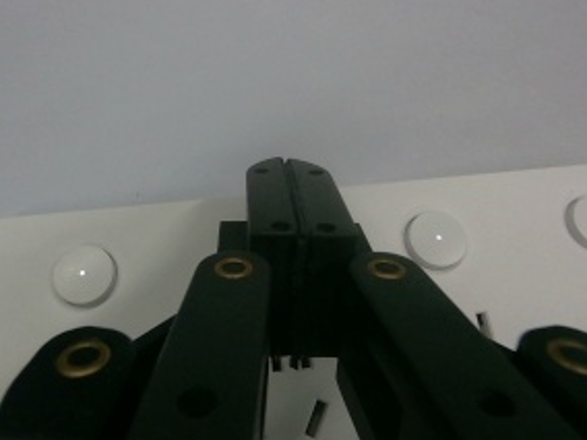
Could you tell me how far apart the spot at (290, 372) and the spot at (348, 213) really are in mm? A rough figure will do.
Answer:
I get 38 mm.
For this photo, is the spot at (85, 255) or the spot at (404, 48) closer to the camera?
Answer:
It looks like the spot at (85, 255) is nearer.
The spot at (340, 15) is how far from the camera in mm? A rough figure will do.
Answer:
Somewhere near 179 mm.
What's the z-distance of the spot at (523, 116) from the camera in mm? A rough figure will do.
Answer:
I'd estimate 168 mm.
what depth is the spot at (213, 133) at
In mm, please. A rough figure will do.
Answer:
I'd say 155 mm.
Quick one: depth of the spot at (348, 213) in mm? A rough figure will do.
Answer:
Close to 88 mm.
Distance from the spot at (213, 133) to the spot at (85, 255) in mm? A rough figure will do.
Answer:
Straight line: 69 mm.
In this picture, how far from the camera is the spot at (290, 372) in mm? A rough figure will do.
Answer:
The camera is 99 mm from the spot at (290, 372).
